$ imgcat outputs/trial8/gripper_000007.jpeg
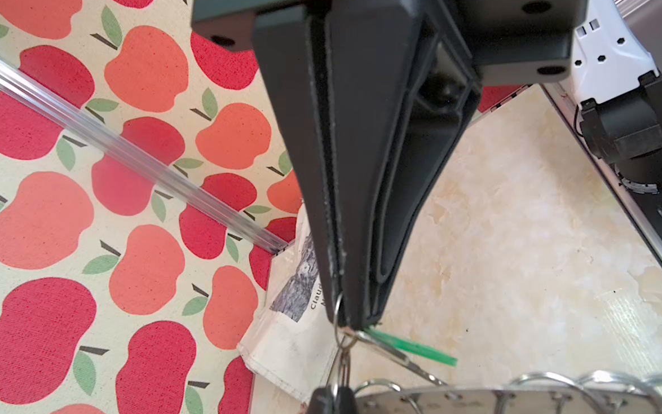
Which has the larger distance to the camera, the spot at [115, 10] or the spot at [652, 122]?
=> the spot at [115, 10]
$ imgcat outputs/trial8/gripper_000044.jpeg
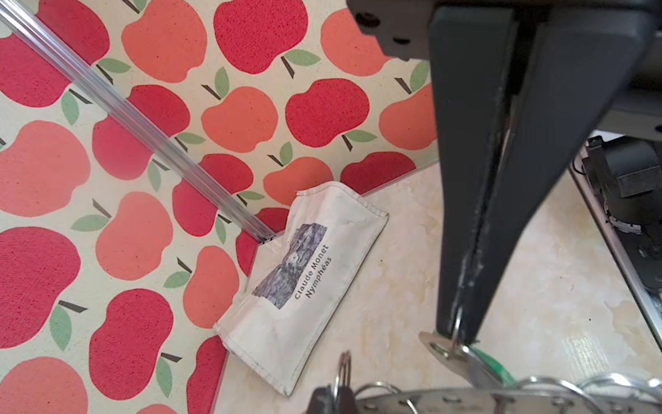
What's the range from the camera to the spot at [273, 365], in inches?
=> ~25.5 in
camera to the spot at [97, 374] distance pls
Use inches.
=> ~25.6 in
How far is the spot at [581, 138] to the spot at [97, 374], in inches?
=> ~30.5 in
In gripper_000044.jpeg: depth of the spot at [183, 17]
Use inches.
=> ~27.0 in
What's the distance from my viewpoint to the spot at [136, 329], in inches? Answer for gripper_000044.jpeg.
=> ~28.7 in
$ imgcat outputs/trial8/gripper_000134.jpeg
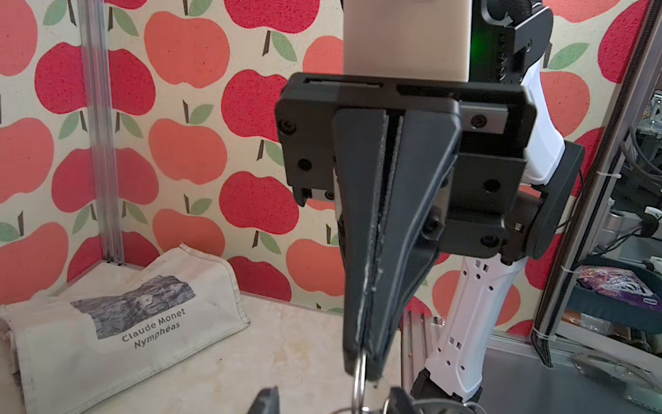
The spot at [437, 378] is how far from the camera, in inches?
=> ~20.4 in
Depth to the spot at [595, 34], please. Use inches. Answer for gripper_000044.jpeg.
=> ~3.0 in
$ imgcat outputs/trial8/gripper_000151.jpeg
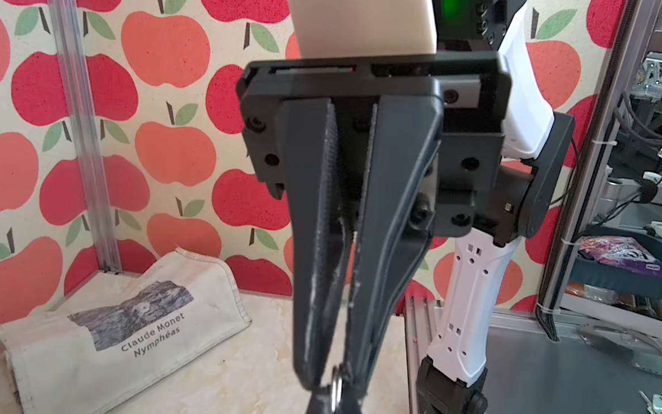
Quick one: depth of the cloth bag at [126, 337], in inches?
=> ~24.6 in
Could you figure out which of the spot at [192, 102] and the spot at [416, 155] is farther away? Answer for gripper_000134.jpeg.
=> the spot at [192, 102]
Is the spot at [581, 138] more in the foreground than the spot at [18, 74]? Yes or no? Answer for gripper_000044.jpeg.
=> yes
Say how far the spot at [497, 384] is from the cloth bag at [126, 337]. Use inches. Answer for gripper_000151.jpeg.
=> ~25.0 in
